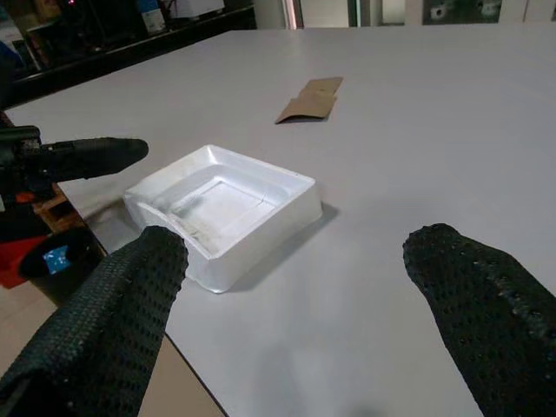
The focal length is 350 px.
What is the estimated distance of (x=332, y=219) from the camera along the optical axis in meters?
0.261

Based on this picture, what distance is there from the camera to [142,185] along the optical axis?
316mm

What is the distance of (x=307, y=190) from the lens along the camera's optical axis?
25.7cm

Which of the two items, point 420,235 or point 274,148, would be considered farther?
point 274,148

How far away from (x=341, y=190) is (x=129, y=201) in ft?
0.590

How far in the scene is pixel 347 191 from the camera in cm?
28.5

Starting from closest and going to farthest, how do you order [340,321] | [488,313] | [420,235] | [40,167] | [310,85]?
[488,313] → [420,235] → [340,321] → [40,167] → [310,85]

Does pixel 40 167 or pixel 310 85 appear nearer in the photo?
pixel 40 167

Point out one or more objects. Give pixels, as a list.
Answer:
- dark round container [55,261]

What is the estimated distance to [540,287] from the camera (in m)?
0.066

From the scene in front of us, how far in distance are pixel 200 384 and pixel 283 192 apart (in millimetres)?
151

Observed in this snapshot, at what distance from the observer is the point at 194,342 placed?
19.9cm

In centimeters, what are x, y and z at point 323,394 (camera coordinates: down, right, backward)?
(8.6, 2.2, -16.0)

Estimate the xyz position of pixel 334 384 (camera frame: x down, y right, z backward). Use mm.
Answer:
(83, 27, -163)

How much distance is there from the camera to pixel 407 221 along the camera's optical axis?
9.56 inches

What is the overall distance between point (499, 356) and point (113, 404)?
7.2cm

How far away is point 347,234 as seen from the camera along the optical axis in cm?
24.5
